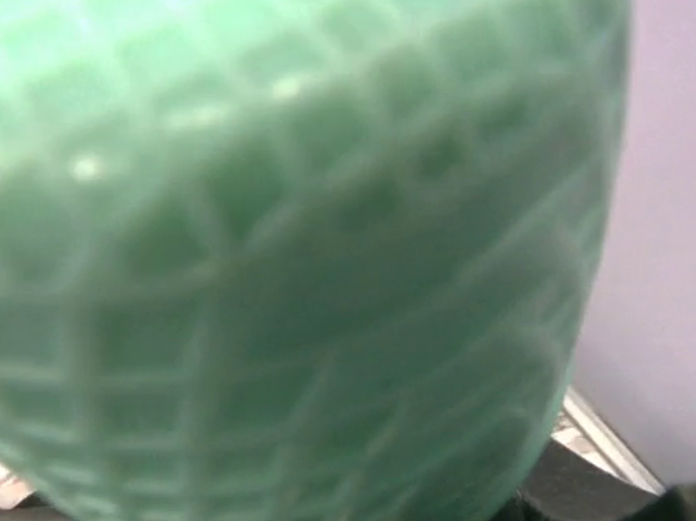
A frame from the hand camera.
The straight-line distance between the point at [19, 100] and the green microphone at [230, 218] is 1.6 cm.
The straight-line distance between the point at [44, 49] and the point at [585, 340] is 50.4 cm.
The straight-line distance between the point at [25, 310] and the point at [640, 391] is 49.6 cm.
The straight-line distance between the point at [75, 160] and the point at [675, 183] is 36.8 cm.
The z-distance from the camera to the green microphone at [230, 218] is 4.4 cm.
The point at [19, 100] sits 4.5 cm from the camera.
